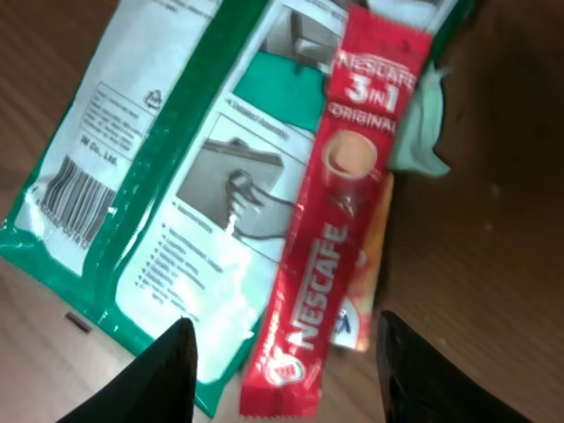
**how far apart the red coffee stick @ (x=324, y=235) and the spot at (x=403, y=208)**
About 0.059m, straight-line.

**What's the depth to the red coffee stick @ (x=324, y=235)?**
It's about 0.140m away.

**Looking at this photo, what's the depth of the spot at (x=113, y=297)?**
About 0.165m.

